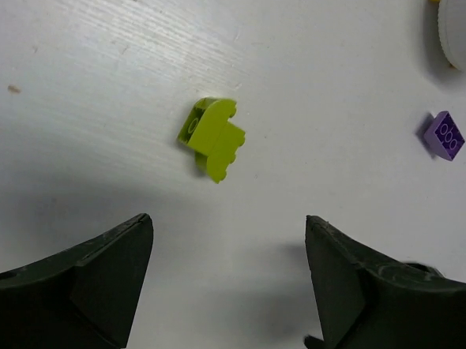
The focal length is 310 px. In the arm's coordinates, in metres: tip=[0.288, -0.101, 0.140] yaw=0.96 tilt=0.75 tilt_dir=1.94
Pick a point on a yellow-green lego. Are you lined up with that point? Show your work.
Yellow-green lego: at (208, 133)
Where the gripper would land if lowered straight down: (162, 169)
Gap right in the picture ~ 0.029 m
Gap up in the picture ~ 0.032 m
Picture right, in the arm's axes = (cos(yaw), sin(yaw)) = (cos(0.96), sin(0.96)) = (0.574, 0.819)
Picture up, in the arm's axes = (-sin(yaw), cos(yaw)) = (-0.819, 0.574)
Move = gap right * picture right + gap up * picture up = 0.029 * (0.574, 0.819) + 0.032 * (-0.819, 0.574) = (-0.010, 0.042) m
Target = tip + move = (0.288, -0.101) + (-0.010, 0.042) = (0.278, -0.059) m
Distance to move = sqrt((-0.010)**2 + 0.042**2) = 0.043 m
Lined up (within 0.02 m)? 0.043 >= 0.02, so no
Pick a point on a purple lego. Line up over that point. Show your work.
Purple lego: at (444, 138)
Where the gripper would land if lowered straight down: (162, 169)
Gap right in the picture ~ 0.336 m
Gap up in the picture ~ 0.010 m
Picture right, in the arm's axes = (cos(yaw), sin(yaw)) = (cos(0.96), sin(0.96)) = (0.574, 0.819)
Picture up, in the arm's axes = (-sin(yaw), cos(yaw)) = (-0.819, 0.574)
Move = gap right * picture right + gap up * picture up = 0.336 * (0.574, 0.819) + 0.010 * (-0.819, 0.574) = (0.185, 0.281) m
Target = tip + move = (0.288, -0.101) + (0.185, 0.281) = (0.473, 0.180) m
Distance to move = sqrt(0.185**2 + 0.281**2) = 0.336 m
Lined up already (within 0.02 m)? 0.336 >= 0.02, so no
